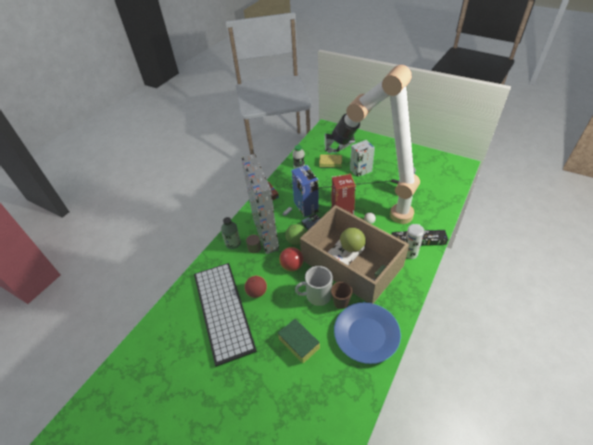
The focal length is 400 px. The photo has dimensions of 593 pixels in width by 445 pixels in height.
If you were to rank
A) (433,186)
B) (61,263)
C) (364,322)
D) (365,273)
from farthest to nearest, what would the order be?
(61,263), (433,186), (365,273), (364,322)

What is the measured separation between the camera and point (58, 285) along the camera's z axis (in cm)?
218.3

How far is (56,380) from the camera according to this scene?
5.973 feet

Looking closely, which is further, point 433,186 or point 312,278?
point 433,186

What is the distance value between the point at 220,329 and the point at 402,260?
2.094 ft

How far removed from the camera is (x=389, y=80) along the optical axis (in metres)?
1.173

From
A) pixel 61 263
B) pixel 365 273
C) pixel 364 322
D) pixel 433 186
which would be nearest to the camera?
pixel 364 322

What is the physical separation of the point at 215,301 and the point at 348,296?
0.441 metres

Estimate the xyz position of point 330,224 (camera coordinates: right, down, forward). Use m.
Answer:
(0.125, 0.009, 1.480)

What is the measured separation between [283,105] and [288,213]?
1078 mm

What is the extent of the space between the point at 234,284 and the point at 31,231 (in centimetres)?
180.5

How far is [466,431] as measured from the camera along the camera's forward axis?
158.9cm

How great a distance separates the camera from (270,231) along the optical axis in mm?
1391

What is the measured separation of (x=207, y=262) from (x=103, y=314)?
3.074 ft

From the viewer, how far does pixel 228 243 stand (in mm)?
1473

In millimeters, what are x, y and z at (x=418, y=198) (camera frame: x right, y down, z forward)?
(495, -96, 1624)

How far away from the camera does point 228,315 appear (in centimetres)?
128.9

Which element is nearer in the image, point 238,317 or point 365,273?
point 238,317

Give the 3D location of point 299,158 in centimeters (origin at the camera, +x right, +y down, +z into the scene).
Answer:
(1.4, -28.0, 174.0)

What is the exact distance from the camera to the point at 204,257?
1.479 meters

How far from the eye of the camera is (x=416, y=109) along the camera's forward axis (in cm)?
175.1

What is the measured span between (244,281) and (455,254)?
130.9 centimetres
